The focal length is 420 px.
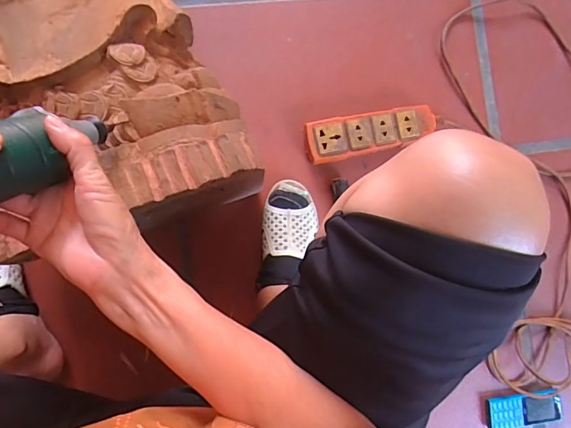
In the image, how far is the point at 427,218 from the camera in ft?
0.764

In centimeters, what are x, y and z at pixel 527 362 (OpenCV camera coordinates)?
(38.9, 23.8, 65.9)

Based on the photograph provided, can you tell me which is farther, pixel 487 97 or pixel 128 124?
pixel 487 97

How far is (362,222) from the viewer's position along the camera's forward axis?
0.265 m

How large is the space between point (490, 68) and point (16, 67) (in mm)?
685

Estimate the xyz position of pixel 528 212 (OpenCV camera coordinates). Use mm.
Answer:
(132, -1, 223)

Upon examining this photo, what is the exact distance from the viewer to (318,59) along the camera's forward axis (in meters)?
0.650

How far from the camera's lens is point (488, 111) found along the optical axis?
68.8 centimetres

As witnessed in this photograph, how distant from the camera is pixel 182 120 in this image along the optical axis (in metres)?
0.430

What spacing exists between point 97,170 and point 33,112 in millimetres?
66

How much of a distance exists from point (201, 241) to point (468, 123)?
18.24 inches

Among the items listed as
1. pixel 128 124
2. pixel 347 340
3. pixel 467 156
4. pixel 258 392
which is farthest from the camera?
pixel 128 124

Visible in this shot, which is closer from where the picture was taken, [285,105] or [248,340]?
[248,340]

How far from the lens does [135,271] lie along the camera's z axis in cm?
31.5

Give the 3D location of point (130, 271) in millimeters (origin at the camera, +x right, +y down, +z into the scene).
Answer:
(-116, 43, 314)

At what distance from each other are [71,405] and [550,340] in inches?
27.06

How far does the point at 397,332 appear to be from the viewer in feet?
0.824

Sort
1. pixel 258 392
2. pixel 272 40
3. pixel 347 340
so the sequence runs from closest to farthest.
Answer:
pixel 347 340
pixel 258 392
pixel 272 40

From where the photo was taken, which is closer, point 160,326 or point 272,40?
point 160,326

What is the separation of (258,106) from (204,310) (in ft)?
1.357

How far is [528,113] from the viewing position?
707 millimetres

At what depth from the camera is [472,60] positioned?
0.689 metres

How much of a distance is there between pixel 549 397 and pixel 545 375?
0.112 ft
